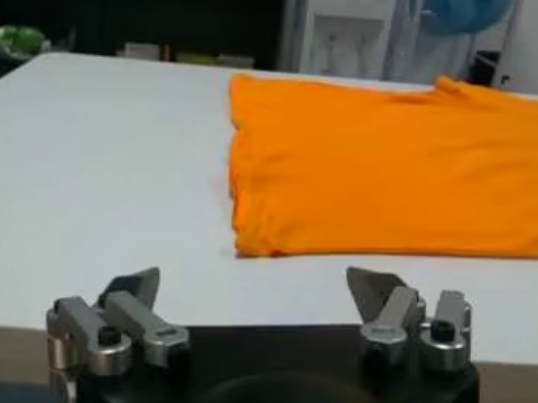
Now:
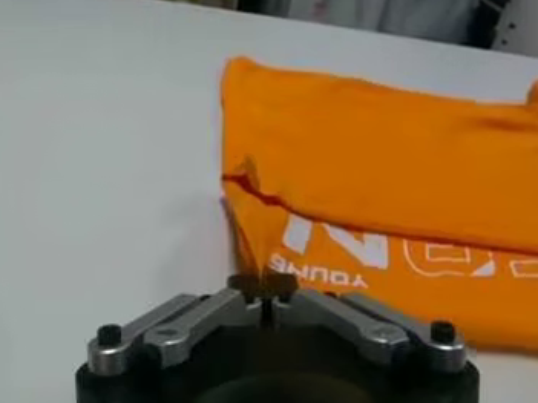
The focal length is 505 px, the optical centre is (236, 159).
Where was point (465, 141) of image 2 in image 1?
[413, 144]
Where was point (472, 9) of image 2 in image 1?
[469, 66]
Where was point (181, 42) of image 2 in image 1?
[200, 90]
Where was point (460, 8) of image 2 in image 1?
[458, 66]
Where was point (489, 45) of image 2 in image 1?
hidden
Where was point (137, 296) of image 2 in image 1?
[173, 220]
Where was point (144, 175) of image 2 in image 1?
[175, 165]
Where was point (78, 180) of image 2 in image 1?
[132, 167]
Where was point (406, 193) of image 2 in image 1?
[359, 172]
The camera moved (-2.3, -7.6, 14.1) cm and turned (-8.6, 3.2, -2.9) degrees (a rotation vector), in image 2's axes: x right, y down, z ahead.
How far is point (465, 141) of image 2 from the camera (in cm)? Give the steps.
In image 1: (413, 144)
Lens distortion: small
Without the rotation = (413, 144) rotated by (8.6, -3.2, 2.9) degrees = (387, 77)
Disparity in x = 387 - 465 = -78 px
Pixels from centre = 387 - 236 = 151 px
Depth = (focal length * move right - pixels from centre * move ahead) / disparity = (505 * (-2.3) - 151 * 14.1) / (-78) = (-1161.5 - 2129.1) / (-78) = -3290.6 / (-78) = 42.2 cm
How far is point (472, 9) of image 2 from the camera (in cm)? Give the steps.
In image 1: (469, 66)
Lens distortion: small
Without the rotation = (469, 66) rotated by (8.6, -3.2, 2.9) degrees = (450, 0)
Disparity in x = 450 - 472 = -22 px
Pixels from centre = 450 - 236 = 214 px
Depth = (focal length * move right - pixels from centre * move ahead) / disparity = (505 * (-2.3) - 214 * 14.1) / (-22) = (-1161.5 - 3017.4) / (-22) = -4178.9 / (-22) = 189.9 cm
